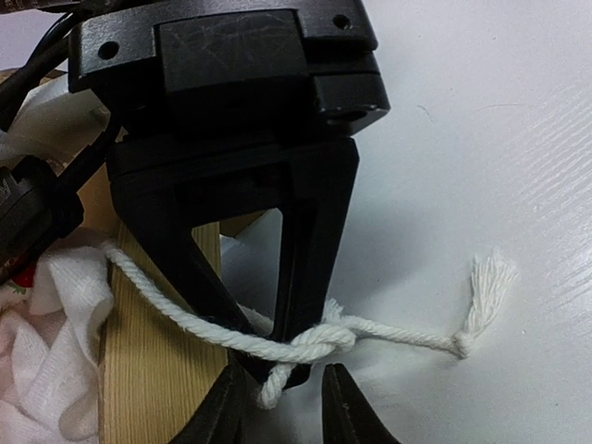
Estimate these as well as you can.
Q1. Find the white tabletop and give the pixel. Format: JSON
A1. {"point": [482, 140]}

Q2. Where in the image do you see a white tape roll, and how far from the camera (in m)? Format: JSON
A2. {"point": null, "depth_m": null}

Q3. Estimate the distance between the camera and the plywood rail @ 156,370. [m] A rough figure will do. Format: JSON
A3. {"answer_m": 0.09}

